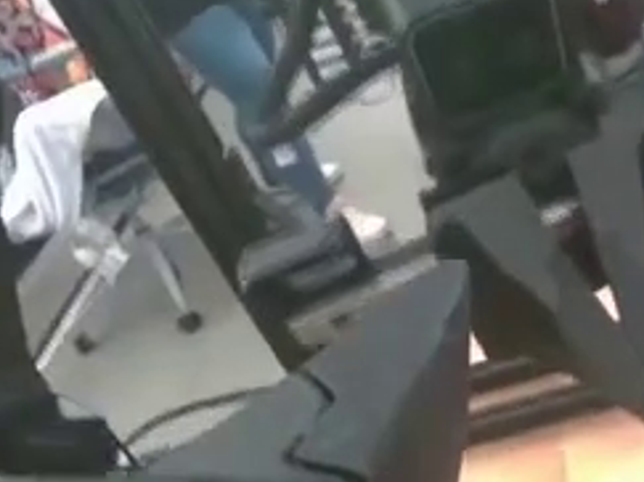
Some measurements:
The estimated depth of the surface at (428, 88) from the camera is 0.25 m.
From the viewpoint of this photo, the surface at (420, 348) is 0.08 m away.
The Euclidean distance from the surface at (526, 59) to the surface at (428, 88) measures 0.03 m.
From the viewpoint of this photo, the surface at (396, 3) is 0.25 m away.
